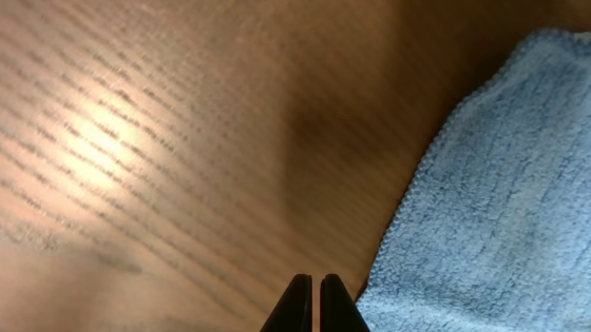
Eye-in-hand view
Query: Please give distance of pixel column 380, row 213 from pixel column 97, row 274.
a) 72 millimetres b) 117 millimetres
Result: b) 117 millimetres
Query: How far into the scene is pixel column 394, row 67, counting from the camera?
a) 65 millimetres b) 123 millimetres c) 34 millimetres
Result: b) 123 millimetres
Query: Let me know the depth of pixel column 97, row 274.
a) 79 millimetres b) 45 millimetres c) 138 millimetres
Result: c) 138 millimetres
